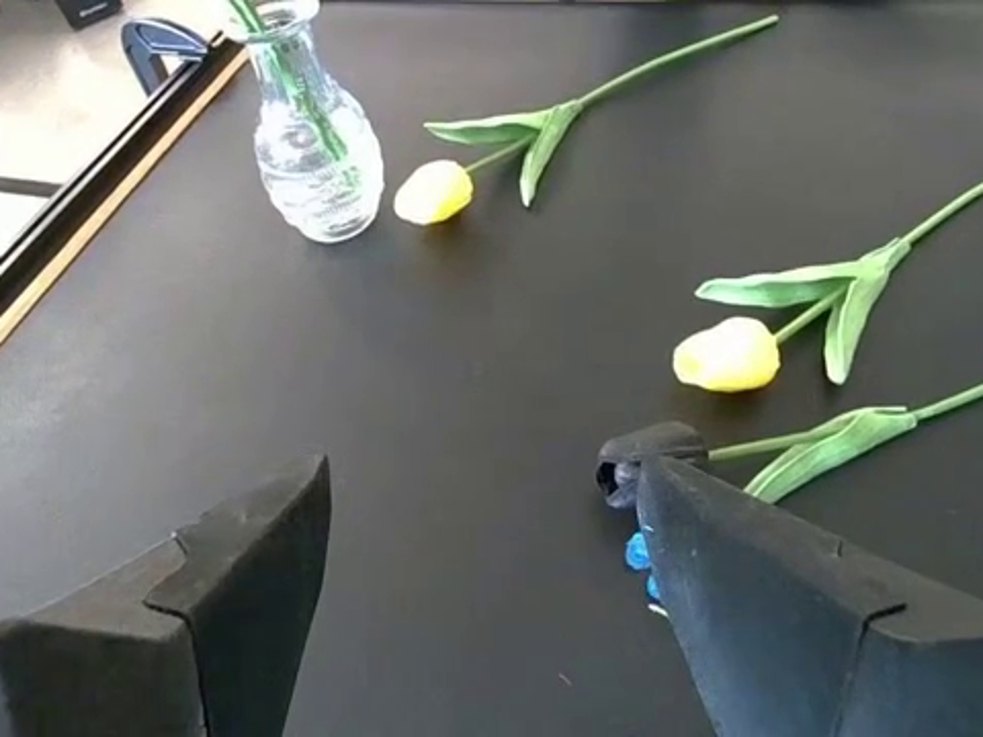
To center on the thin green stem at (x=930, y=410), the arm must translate right.
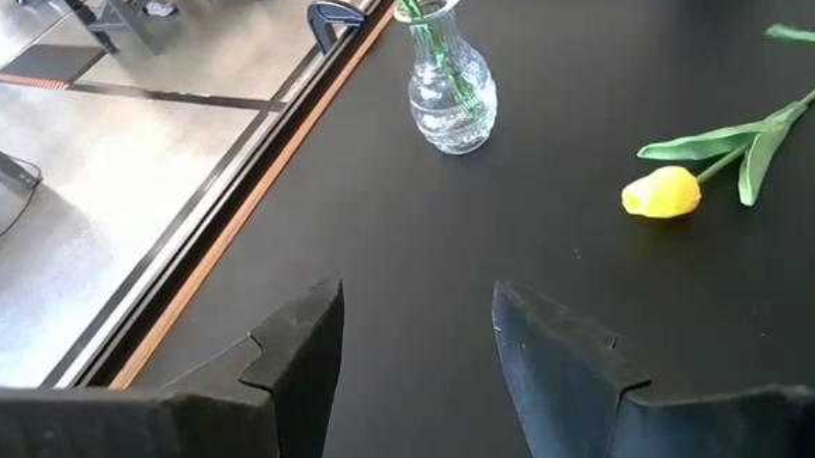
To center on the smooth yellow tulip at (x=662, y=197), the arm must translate right.
